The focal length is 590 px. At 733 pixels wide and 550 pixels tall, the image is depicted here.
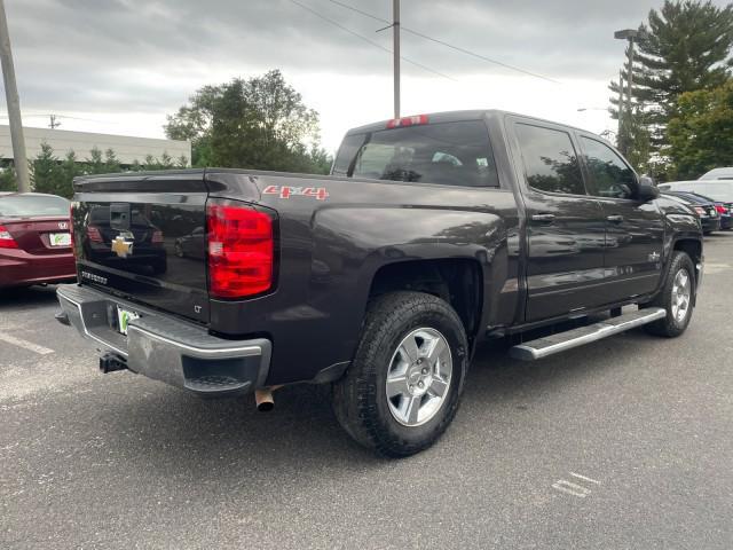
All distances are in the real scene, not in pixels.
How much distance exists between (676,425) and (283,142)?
178ft

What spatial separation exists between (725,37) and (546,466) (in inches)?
2066

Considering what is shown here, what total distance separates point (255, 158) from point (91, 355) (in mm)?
48723

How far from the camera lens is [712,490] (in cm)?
272

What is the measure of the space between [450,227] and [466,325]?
0.71m

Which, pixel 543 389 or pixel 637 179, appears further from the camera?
pixel 637 179

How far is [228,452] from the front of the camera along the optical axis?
312 cm

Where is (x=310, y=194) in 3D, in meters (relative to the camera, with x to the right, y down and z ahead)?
(-0.24, -0.35, 2.59)

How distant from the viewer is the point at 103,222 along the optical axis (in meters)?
3.24

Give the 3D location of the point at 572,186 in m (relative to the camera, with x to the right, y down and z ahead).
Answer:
(1.47, -0.64, 4.25)

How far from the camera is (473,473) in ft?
9.46

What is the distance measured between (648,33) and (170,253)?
53324mm

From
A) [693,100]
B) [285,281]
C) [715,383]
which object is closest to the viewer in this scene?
[285,281]

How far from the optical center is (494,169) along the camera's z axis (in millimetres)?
3699

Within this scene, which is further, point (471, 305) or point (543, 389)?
point (543, 389)

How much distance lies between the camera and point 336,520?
248 centimetres

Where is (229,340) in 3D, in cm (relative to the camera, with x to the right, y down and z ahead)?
(-57, 27, 247)

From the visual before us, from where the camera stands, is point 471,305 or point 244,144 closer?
point 471,305

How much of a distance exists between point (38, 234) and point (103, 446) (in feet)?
14.6

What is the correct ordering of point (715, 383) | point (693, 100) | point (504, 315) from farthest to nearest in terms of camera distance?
point (693, 100) → point (715, 383) → point (504, 315)

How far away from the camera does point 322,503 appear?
262cm

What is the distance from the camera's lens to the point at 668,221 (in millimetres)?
5234

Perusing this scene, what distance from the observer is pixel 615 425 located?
347cm
